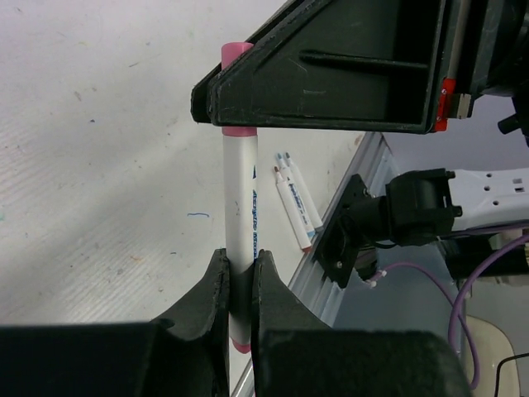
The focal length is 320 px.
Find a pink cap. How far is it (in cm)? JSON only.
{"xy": [237, 51], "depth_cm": 10.4}
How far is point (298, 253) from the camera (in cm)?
39.7
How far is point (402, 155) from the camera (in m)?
0.71
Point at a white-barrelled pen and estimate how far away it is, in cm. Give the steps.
Position in the image: (240, 199)
Opposite edges: (226, 239), (256, 238)
Apparent span = sqrt((256 - 226)^2 + (239 - 238)^2) = 30 px
Real span: about 1.1 cm
Distance from the camera = focal length * real span / apparent span = 320 * 1.1 / 30 = 11.7 cm
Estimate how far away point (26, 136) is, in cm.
21.0
